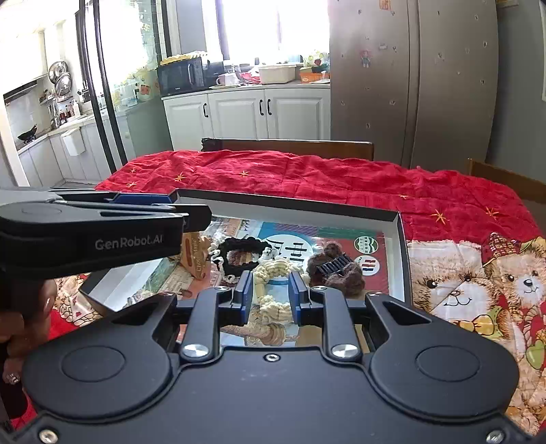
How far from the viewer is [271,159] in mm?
494

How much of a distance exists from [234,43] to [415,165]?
175.9 cm

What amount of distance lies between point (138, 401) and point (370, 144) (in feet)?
1.901

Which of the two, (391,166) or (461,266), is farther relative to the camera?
(391,166)

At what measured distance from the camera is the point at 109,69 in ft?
4.445

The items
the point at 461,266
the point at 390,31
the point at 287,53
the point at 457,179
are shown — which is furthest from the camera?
the point at 287,53

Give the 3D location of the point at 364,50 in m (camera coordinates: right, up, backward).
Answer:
(0.435, 0.767, -0.948)

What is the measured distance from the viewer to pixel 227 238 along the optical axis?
29.7 centimetres

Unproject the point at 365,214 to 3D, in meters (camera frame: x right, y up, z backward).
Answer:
(0.115, 0.000, -0.296)

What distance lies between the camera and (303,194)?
0.398 m

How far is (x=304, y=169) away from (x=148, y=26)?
218.5 centimetres

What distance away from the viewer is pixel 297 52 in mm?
1669

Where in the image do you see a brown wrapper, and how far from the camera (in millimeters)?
(196, 252), 263 millimeters

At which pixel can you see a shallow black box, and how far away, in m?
(290, 205), 0.323 m

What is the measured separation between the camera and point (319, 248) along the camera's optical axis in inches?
11.37

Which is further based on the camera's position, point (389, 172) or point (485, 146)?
point (485, 146)

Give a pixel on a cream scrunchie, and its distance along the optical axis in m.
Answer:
(273, 266), 0.244 m

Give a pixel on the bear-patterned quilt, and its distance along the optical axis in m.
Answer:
(461, 273), 0.232 m

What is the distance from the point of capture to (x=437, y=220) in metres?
0.311

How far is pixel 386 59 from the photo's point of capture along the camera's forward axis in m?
0.938

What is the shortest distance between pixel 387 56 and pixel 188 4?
5.969 feet
